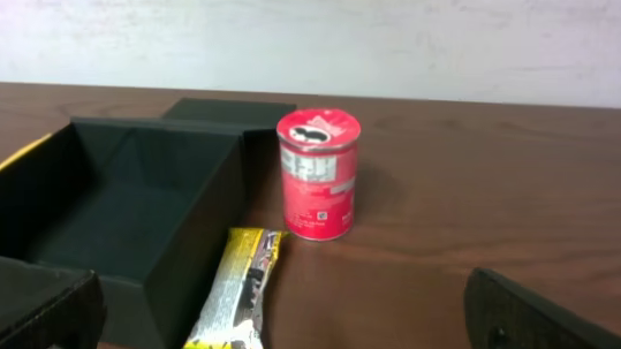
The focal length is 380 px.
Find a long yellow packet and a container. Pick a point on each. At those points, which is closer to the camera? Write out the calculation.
Long yellow packet: pixel (224, 346), depth ≈ 24.9 cm
Container: pixel (318, 133), depth ≈ 31.4 cm
Comparison: 24.9 < 31.4
Answer: long yellow packet
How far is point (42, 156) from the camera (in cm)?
36.4
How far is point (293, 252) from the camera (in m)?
0.335
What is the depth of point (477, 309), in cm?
8.9
